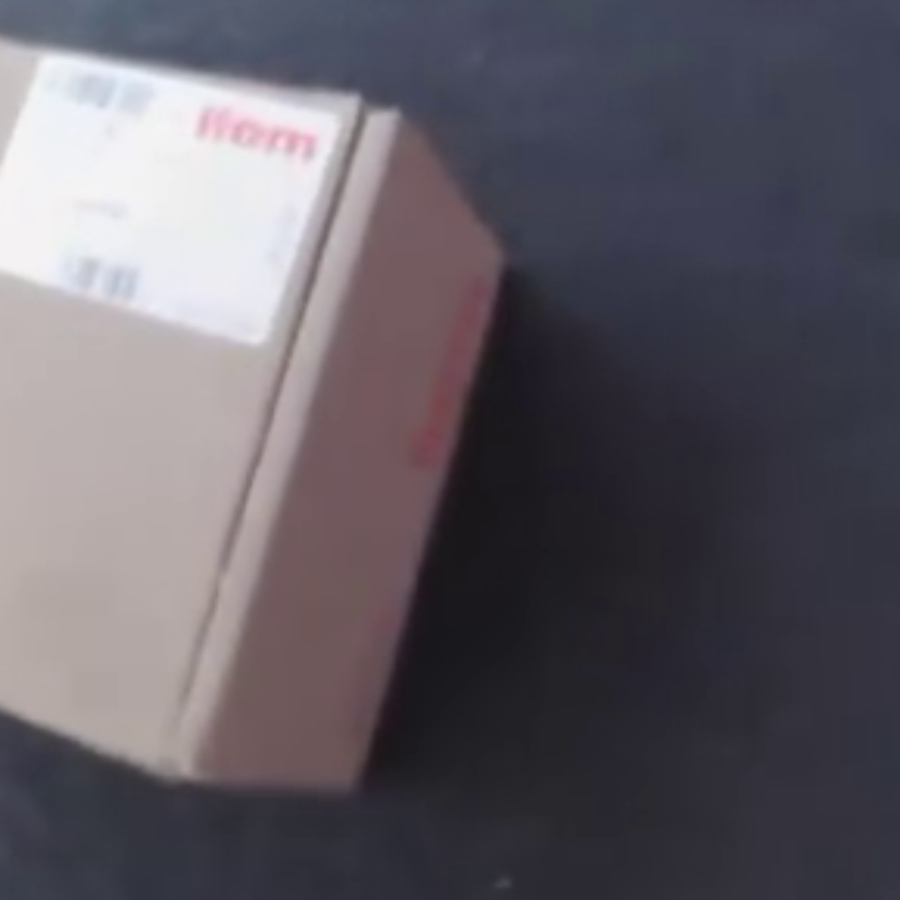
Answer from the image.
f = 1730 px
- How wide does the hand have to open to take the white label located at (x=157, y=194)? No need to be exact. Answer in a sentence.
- The span of the white label located at (x=157, y=194) from edge to edge is 47 mm.
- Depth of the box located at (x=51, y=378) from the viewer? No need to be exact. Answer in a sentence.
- In camera coordinates, the box located at (x=51, y=378) has a depth of 308 mm.
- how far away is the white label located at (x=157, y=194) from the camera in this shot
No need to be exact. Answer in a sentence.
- Measured from the camera, the white label located at (x=157, y=194) is 315 mm away.
